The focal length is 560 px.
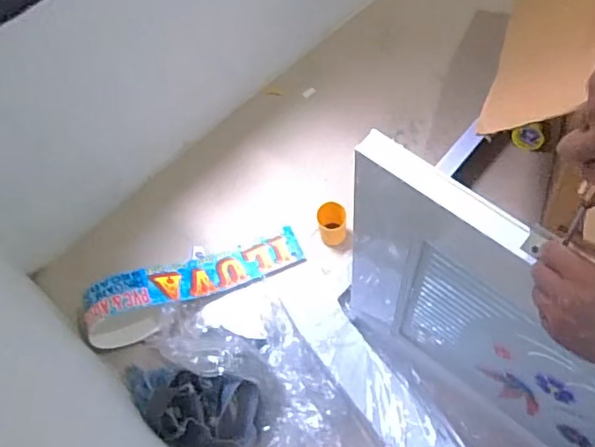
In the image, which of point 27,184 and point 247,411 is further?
point 27,184

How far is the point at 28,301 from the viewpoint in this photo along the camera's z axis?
1.181 m

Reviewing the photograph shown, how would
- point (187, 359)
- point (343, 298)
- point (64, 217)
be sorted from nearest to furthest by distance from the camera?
point (187, 359) → point (343, 298) → point (64, 217)

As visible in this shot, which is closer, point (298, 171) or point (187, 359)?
point (187, 359)

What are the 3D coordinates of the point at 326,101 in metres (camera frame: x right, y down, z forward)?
(0.074, -0.307, 1.421)

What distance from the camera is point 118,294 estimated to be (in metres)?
1.123

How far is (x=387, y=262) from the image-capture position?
3.730 feet

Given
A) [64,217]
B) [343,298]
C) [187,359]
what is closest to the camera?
[187,359]

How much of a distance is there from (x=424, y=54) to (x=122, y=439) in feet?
3.750

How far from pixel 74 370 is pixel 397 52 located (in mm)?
1068

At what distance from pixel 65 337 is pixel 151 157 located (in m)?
0.446

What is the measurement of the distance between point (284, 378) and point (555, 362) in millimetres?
542

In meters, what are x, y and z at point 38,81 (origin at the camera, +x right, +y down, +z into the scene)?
(-0.489, -0.268, 1.099)

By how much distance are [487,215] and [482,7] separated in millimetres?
1112

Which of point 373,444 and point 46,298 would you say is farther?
point 46,298

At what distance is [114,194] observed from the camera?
129.4 centimetres

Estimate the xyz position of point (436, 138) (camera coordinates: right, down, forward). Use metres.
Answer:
(0.329, -0.201, 1.320)

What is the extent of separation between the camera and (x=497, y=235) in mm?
582

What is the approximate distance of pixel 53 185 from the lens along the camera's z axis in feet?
3.903

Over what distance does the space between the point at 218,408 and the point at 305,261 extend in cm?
35.3

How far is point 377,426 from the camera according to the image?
39.28 inches

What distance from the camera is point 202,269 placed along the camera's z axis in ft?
3.934

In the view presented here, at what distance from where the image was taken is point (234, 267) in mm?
1208
